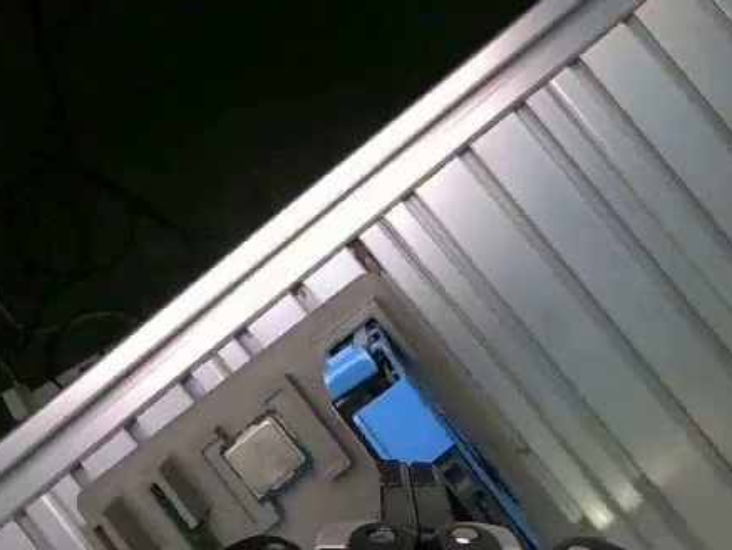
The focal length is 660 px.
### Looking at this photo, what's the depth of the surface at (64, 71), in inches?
47.0 inches

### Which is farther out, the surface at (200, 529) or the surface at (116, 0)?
the surface at (116, 0)

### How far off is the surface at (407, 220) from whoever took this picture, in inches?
14.5 inches

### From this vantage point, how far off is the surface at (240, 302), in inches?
14.6 inches

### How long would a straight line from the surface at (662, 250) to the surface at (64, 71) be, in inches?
45.5 inches

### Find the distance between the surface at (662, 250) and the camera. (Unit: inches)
14.4 inches

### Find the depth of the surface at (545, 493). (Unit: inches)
14.5 inches

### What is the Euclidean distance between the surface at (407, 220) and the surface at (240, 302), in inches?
4.1 inches

